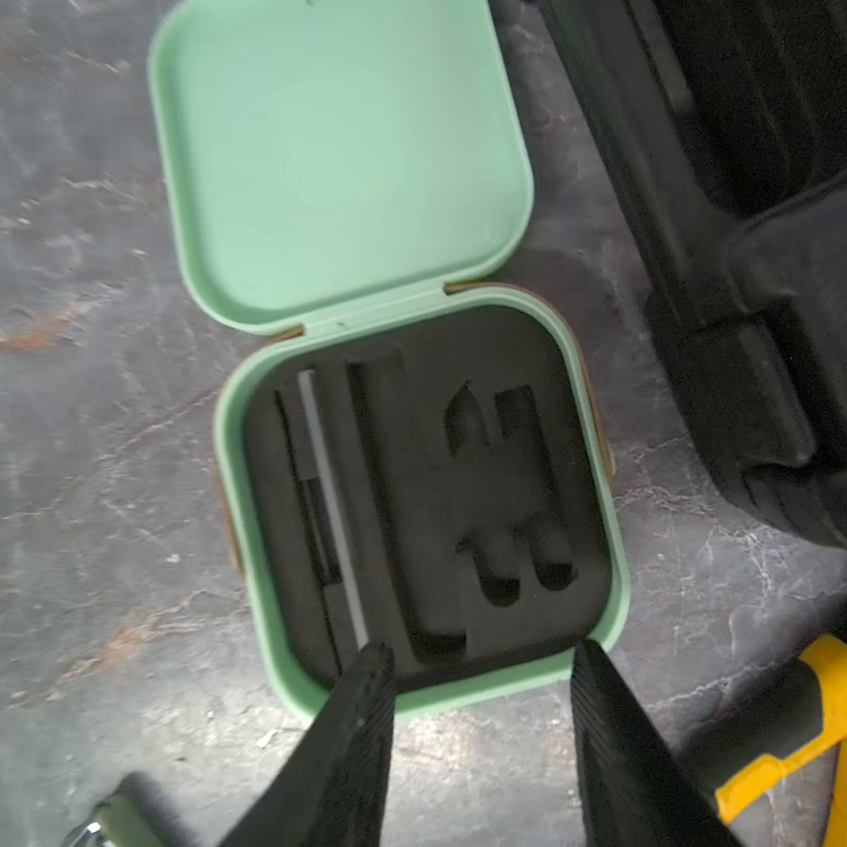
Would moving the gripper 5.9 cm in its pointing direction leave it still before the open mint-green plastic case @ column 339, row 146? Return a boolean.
true
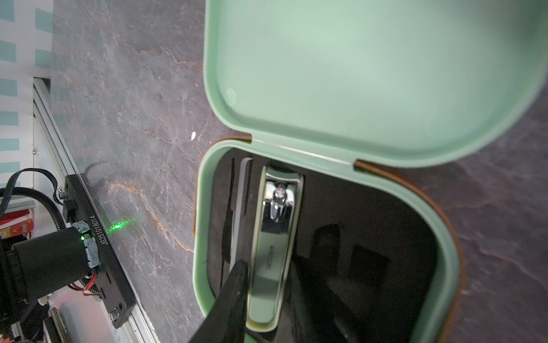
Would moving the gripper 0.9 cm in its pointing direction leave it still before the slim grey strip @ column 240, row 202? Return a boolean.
true
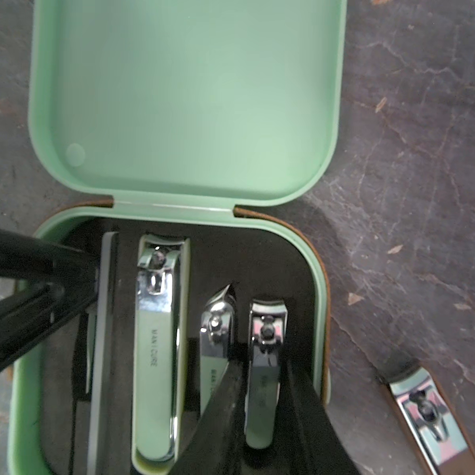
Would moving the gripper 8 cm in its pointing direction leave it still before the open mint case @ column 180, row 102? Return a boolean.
false
